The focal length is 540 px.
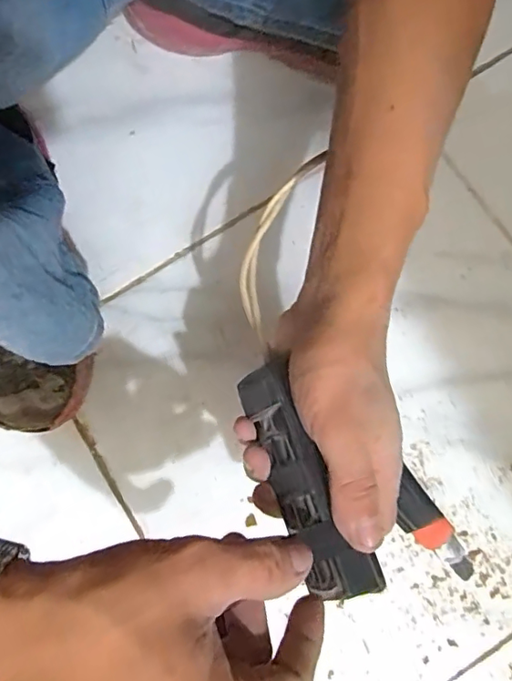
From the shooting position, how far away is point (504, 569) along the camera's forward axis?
16.53 inches

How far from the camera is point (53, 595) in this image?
0.190m

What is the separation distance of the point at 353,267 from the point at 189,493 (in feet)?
0.811

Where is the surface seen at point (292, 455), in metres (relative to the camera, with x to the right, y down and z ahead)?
(0.020, 0.063, 0.291)

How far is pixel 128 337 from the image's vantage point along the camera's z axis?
1.533 ft

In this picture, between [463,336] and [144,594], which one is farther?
[463,336]

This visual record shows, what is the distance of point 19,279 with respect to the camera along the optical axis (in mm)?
266

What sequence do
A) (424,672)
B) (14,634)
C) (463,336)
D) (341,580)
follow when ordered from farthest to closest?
(463,336)
(424,672)
(341,580)
(14,634)

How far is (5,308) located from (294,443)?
6.36 inches

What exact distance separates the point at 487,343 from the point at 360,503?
256 millimetres

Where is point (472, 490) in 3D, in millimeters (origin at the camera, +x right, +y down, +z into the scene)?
(175, 121, 433)

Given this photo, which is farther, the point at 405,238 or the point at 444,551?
the point at 444,551

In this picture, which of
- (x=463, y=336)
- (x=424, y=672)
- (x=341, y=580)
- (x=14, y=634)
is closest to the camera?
(x=14, y=634)

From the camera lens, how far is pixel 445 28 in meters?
0.282

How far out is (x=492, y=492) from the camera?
0.433 metres

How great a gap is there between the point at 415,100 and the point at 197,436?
11.61 inches

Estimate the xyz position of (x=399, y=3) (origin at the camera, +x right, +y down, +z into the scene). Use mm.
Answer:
(73, -172, 275)

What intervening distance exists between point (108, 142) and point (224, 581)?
1.409 ft

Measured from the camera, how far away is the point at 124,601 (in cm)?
19.3

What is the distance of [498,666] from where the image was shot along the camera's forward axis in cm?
40.6

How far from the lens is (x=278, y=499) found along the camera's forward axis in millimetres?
302

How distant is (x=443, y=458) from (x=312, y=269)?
0.744ft

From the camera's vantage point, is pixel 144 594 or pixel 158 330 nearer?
pixel 144 594
